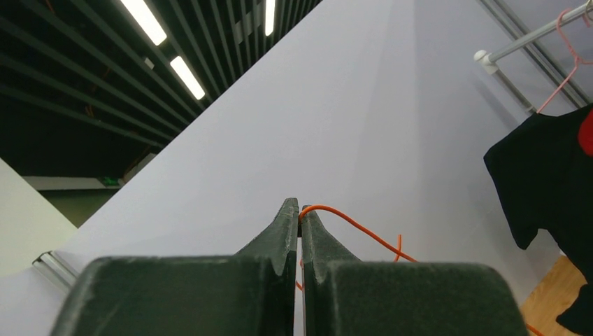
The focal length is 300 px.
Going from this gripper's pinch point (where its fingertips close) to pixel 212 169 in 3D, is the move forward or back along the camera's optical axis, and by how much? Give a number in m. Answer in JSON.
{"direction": "forward", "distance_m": 0.552}

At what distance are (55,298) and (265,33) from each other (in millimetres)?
3566

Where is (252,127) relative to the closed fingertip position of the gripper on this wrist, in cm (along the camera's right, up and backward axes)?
(-11.8, 12.1, -57.0)

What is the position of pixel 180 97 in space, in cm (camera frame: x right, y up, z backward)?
(-131.5, 79.2, -324.6)

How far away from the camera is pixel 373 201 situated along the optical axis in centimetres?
75.3

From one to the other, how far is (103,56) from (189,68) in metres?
1.022

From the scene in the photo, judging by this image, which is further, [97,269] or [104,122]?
[104,122]

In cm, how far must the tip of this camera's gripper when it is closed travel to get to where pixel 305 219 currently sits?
3.2

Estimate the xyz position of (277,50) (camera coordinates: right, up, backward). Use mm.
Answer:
(-58, 293, -733)

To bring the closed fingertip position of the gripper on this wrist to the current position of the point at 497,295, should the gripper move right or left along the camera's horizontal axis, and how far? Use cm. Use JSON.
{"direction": "right", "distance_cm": 2.2}

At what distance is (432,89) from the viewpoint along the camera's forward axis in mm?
786

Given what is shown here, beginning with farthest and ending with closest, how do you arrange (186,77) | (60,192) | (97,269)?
1. (186,77)
2. (60,192)
3. (97,269)

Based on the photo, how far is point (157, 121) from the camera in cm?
328.9

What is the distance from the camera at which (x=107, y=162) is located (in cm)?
311.3

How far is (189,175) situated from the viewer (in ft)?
2.273

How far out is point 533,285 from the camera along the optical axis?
31.54 inches

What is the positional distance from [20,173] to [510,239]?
9.693 ft

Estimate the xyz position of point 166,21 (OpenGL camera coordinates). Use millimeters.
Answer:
(-964, 1068, -2135)

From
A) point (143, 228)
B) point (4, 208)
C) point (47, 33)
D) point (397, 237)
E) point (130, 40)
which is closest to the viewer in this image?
point (143, 228)

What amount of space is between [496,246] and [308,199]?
520mm

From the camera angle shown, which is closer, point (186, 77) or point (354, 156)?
point (354, 156)

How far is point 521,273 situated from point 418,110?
516mm

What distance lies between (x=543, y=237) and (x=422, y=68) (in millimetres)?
564

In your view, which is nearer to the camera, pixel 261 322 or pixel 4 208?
pixel 261 322

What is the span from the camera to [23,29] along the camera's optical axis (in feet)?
4.684

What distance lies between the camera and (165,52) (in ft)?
7.891

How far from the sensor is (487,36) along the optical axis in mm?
812
